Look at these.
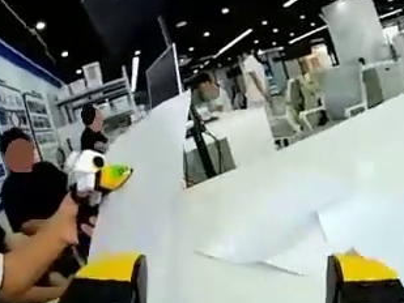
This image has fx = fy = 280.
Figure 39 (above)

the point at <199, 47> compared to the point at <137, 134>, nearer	The point at <137, 134>
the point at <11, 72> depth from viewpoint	2.76 m
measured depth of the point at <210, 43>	5.18 m
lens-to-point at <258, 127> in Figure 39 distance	2.20 m
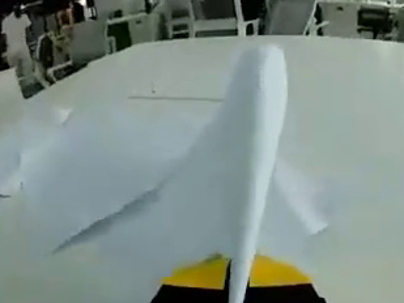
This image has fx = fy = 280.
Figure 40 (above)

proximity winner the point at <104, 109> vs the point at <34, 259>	The point at <34, 259>
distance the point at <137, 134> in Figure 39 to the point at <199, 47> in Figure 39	5.24 m
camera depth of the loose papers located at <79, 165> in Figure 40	0.37 m
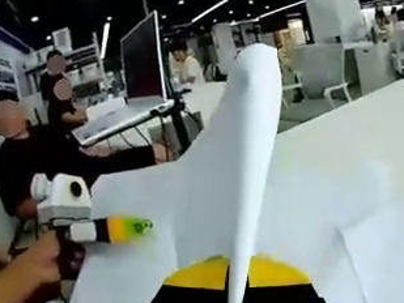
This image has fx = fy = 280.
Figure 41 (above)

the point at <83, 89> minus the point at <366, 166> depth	3.99 m
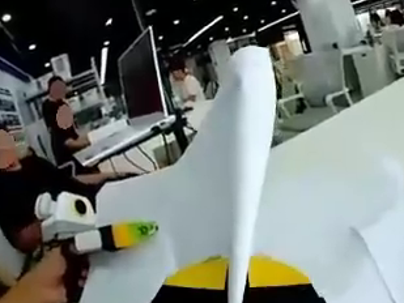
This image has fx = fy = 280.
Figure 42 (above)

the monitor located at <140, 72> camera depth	0.77 m
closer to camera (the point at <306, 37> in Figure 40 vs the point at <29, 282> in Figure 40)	The point at <29, 282> in Figure 40
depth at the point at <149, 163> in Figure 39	0.31 m
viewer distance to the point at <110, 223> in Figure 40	0.27 m
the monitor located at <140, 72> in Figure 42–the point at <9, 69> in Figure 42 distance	4.37 m
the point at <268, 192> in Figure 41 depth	0.43 m
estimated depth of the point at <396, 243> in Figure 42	0.22 m
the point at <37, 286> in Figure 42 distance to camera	0.30 m
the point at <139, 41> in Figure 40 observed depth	3.44 m
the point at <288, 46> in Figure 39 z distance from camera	5.21 m
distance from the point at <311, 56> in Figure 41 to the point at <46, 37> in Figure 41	4.94 m
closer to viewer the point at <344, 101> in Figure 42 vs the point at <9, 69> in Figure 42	The point at <344, 101> in Figure 42
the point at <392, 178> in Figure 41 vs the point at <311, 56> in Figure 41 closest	The point at <392, 178> in Figure 41
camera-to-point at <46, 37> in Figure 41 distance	4.54 m
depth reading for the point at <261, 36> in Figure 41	5.03 m
